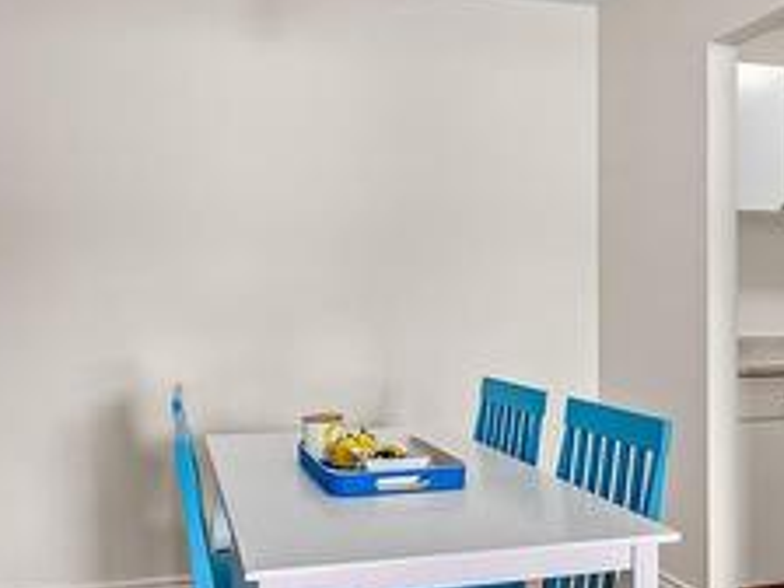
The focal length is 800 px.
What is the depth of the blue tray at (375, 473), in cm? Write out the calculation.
Edge pixels: (304, 473), (464, 462)
Actual span ~ 34.7 cm
Span in pixels = sqrt((464 - 304)**2 + (473 - 462)**2) = 160 px
Depth = focal length * actual span / span in pixels = 800 * 34.7 / 160 = 173.5 cm
